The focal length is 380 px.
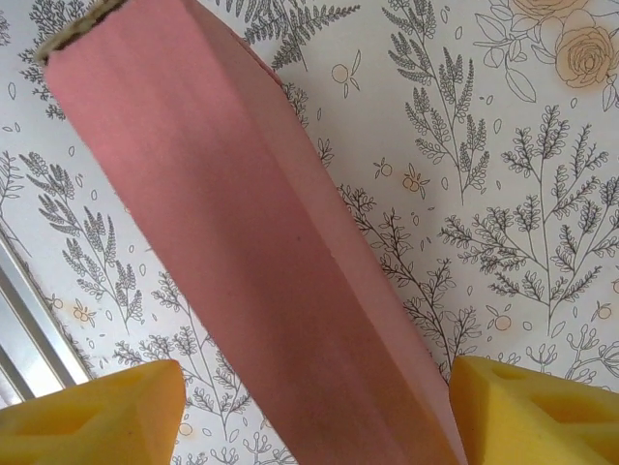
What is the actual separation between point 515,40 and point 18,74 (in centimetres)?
24.5

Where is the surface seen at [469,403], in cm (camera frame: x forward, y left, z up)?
(8.4, -3.5, -3.8)

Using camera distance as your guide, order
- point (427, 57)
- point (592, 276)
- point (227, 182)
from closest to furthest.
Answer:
point (227, 182) < point (427, 57) < point (592, 276)

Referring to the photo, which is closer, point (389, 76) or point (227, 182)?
point (227, 182)

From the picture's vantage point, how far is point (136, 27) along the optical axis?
0.199 feet

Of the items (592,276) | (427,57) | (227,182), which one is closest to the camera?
(227,182)

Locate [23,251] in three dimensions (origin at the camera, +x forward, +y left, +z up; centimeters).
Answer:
(21.2, 16.4, -1.1)

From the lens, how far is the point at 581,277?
20.2 cm

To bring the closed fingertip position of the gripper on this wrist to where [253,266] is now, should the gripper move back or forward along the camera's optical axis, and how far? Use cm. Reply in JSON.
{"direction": "back", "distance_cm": 2.4}

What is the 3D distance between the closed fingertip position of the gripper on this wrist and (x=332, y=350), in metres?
0.024

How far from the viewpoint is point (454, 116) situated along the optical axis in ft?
0.607

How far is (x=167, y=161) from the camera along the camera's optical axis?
0.065m

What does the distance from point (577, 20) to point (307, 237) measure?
19.0 centimetres

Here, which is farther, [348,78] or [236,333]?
[348,78]

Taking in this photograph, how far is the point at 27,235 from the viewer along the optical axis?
0.210 meters

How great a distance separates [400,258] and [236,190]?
0.152 meters

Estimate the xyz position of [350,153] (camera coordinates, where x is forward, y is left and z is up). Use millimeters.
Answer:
(191, -19, 40)

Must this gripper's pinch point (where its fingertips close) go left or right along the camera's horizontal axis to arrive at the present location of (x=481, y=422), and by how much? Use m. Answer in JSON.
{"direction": "right", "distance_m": 0.034}

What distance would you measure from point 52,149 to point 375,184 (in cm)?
17.1

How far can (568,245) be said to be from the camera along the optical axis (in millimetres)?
198

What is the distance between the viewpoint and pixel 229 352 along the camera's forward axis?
0.073 m

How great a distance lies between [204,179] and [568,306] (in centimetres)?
21.9

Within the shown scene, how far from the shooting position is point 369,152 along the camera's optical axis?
19.1cm

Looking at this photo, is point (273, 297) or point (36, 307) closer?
point (273, 297)

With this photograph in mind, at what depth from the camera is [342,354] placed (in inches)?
2.91

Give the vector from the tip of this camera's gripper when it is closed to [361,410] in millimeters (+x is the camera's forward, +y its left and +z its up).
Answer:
(-15, -9, -1)
